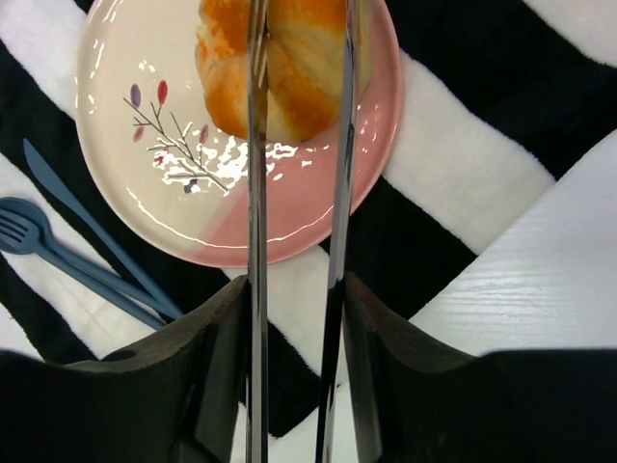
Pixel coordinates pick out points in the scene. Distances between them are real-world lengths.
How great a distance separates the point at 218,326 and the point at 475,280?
0.594 feet

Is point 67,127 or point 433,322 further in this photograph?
point 67,127

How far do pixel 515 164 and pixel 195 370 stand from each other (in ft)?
0.66

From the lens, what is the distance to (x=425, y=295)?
0.756 feet

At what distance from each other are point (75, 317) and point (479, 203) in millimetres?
285

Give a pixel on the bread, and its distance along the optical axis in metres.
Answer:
[299, 68], 0.179 metres

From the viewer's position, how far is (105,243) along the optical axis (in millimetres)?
262

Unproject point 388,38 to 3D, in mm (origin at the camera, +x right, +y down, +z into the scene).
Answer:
(42, -106, 205)

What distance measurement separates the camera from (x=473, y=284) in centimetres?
22.8

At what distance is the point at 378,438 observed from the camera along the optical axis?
68 millimetres

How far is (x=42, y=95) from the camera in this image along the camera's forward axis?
25.7cm

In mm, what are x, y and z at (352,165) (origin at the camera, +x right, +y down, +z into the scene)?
(24, -39, 218)

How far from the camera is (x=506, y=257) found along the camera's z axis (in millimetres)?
222

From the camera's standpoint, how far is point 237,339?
0.11 m

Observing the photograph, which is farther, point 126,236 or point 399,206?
point 126,236

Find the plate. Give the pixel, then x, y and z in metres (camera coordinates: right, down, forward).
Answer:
[145,183], at (-0.108, -0.033, 0.249)

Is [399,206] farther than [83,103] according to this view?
No

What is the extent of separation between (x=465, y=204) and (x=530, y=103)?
6.2 cm

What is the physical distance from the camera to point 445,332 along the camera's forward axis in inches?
9.25
